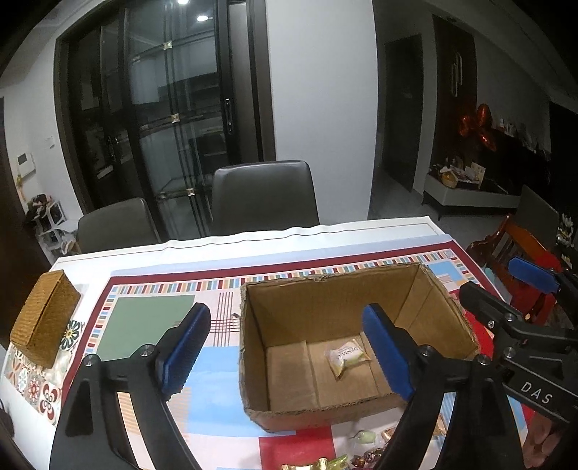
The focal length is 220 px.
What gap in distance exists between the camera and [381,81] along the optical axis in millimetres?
2385

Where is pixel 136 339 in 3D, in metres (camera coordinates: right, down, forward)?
(-0.292, 0.182, 0.333)

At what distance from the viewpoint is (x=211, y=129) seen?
114.0 centimetres

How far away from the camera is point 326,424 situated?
0.659 ft

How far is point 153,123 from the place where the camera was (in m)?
1.048

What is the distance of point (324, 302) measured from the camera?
0.894 feet

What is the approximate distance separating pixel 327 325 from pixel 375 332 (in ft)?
0.720

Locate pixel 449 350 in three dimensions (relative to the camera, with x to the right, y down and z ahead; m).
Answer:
(0.195, 0.124, 0.189)

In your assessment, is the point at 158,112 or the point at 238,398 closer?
the point at 238,398

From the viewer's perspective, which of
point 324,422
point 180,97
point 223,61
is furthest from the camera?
point 180,97

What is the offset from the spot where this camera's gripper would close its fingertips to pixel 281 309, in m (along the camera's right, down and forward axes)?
(-0.005, 0.045, 0.141)

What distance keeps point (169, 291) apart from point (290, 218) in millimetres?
504

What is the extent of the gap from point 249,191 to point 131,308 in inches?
21.95

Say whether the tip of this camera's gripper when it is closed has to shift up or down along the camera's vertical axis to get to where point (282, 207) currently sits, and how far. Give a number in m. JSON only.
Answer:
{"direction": "up", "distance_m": 0.174}

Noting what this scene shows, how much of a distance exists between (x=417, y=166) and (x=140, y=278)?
2.842 m

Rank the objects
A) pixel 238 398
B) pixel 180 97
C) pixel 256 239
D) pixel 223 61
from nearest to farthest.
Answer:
pixel 238 398 → pixel 256 239 → pixel 223 61 → pixel 180 97

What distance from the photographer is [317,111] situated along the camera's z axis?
1023mm

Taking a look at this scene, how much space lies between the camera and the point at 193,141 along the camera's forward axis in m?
1.169

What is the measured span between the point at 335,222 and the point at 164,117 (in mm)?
1309

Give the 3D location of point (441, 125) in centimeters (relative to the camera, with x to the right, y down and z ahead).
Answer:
(164.6, -126.8, 166.0)

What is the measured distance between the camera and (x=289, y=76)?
898 mm

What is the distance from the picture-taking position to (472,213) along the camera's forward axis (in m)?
1.955

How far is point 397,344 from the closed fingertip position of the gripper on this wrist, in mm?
71

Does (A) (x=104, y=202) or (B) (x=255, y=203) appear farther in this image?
(A) (x=104, y=202)

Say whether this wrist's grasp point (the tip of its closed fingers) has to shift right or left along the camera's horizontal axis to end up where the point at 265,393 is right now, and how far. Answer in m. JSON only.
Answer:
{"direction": "left", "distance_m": 0.026}

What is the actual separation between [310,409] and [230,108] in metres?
1.324

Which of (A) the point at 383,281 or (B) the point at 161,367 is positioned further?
(A) the point at 383,281
